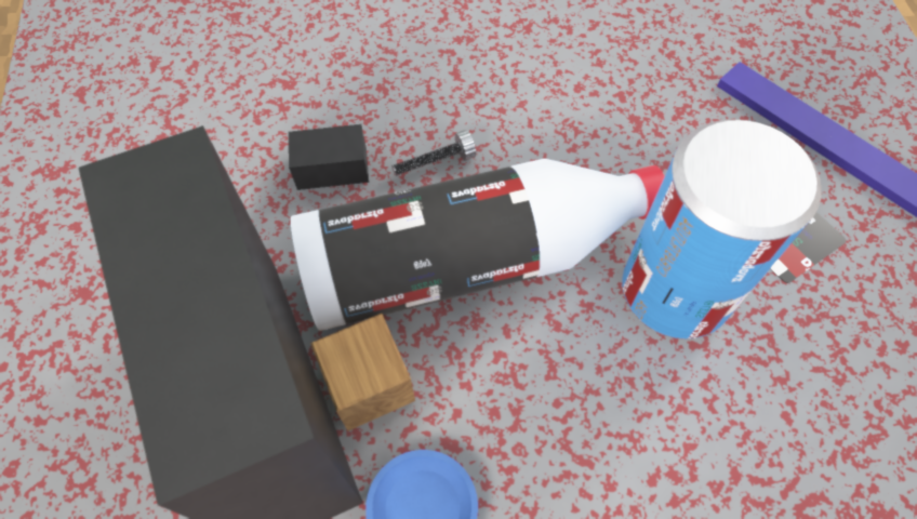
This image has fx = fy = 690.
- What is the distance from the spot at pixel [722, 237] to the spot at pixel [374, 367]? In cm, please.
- about 18 cm
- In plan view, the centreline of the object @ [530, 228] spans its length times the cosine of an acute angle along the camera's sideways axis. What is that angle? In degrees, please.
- about 15 deg
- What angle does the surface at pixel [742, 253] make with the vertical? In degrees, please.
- about 0 deg
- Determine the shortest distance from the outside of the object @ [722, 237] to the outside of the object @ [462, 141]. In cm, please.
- about 12 cm
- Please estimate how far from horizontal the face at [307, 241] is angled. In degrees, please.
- about 0 deg
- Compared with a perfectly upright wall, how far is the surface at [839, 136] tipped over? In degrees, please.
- about 90 deg
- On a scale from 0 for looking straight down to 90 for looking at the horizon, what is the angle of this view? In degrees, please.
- about 28 deg
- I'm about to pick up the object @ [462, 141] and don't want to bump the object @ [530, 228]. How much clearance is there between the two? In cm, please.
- about 4 cm
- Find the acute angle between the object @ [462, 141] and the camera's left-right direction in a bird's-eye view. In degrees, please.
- about 24 deg
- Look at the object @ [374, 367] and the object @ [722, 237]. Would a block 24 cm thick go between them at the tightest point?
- no
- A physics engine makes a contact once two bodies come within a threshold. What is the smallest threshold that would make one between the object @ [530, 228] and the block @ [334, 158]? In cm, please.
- about 4 cm
